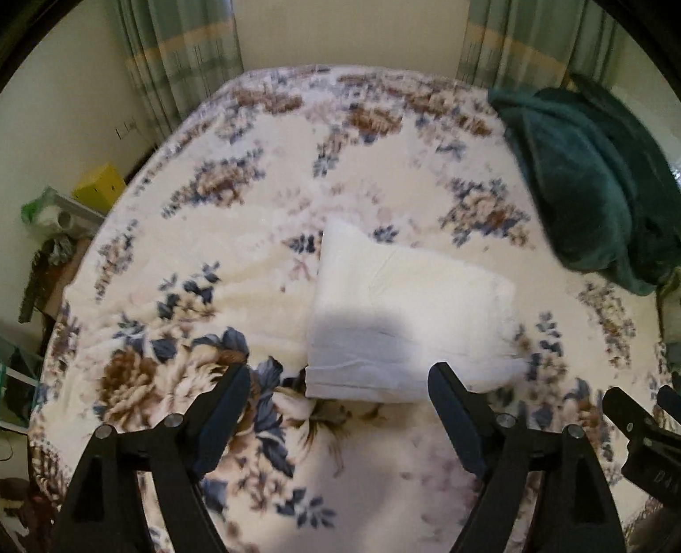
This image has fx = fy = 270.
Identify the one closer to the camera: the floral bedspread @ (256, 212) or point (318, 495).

Closer: point (318, 495)

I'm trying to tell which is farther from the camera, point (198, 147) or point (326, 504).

Point (198, 147), by depth.

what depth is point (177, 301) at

About 0.331 meters.

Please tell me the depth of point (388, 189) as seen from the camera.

About 0.440 meters from the camera.

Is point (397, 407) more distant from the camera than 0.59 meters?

no

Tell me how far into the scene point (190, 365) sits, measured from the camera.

It's 0.294 meters away.

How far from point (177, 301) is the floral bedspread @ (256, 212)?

Around 0.183 meters, point to point.

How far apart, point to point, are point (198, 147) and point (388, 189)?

I'd say 0.446 meters.

